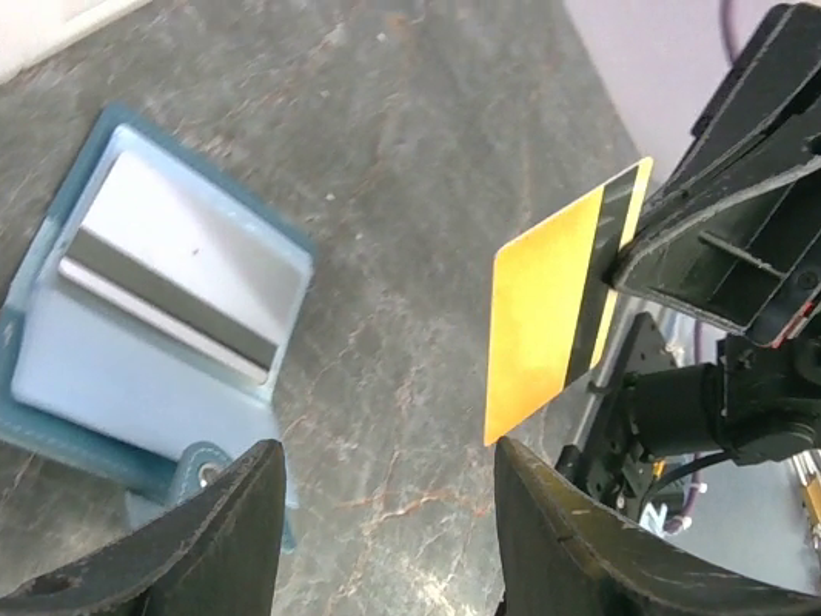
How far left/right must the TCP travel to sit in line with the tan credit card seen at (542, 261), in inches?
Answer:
right by 1.5 in
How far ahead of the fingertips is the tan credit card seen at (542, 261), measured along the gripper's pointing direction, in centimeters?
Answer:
4.4 cm
